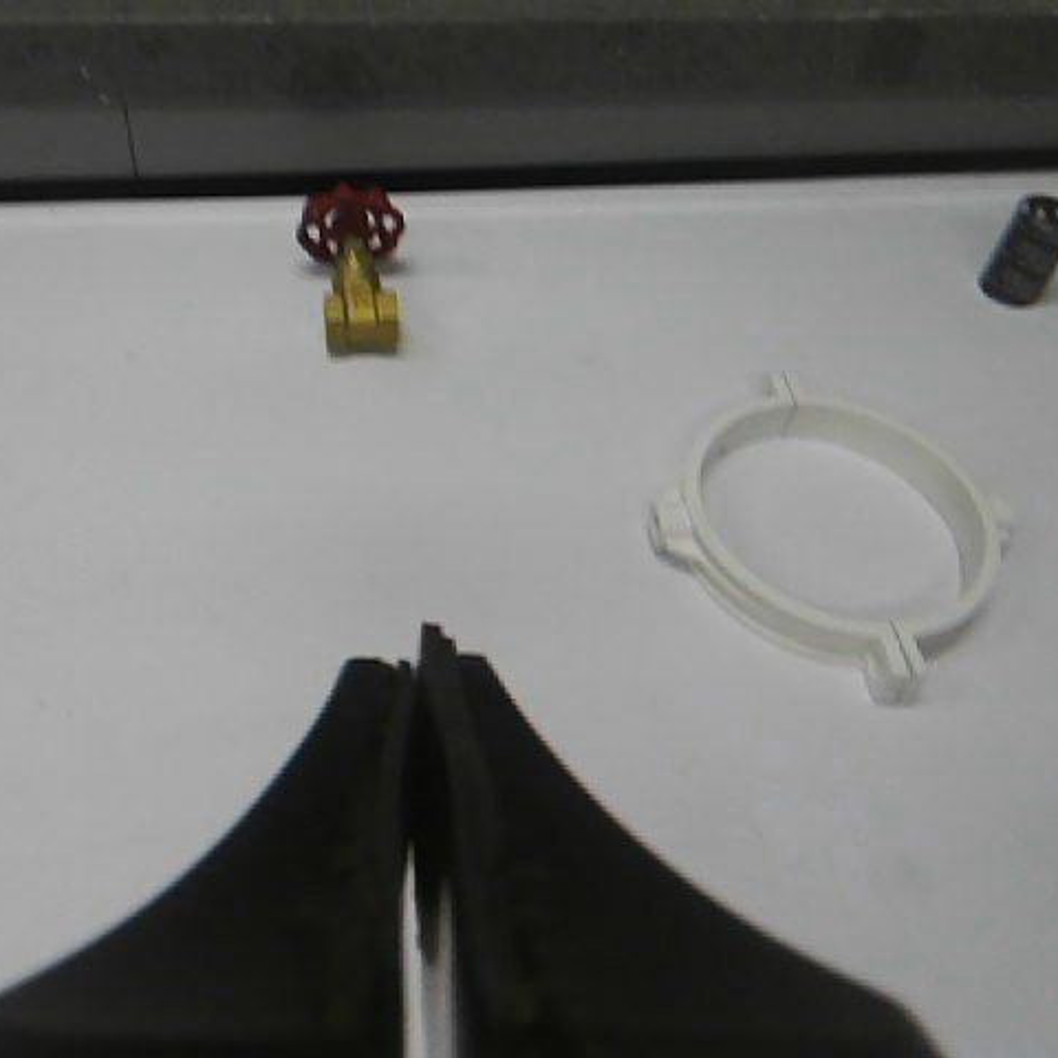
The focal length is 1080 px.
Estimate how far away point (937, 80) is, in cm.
55.9
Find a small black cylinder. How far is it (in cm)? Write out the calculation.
Position in the image: (1043, 225)
Edges: (1004, 236), (1056, 264)
Apparent size = √((1056 - 1004)² + (264 - 236)²) = 59 px
Physical size ≈ 2.8 cm
Distance = focal length × physical size / apparent size = 1080 × 2.8 / 59 = 51.3 cm
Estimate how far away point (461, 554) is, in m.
0.430
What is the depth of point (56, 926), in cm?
33.0
